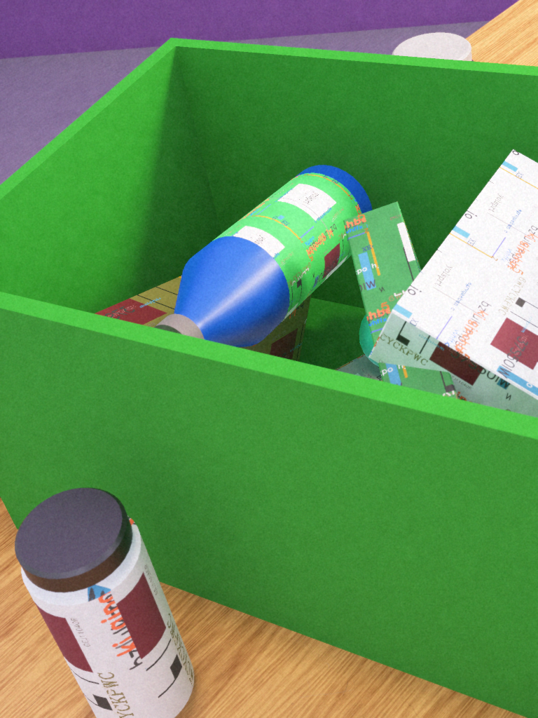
Distance from camera to the surface at column 323, row 316 minus distance to the bottle near column 268, row 260: what is it? No need to be exact. Tell me briefly.
The surface at column 323, row 316 is 220 mm farther back.
At what distance from the camera does the jar near column 104, row 605 appear? No need to be exact. Tell me briefly.
It's 517 mm away.
Next, the distance between the bottle near column 268, row 260 and the jar near column 104, row 605. No need to be exact. Tell me briefly.
It comes to 225 mm.
